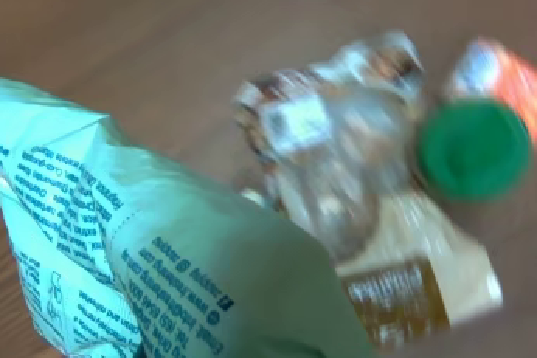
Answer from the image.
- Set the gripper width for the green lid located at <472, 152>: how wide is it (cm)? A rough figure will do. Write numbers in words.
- seven centimetres
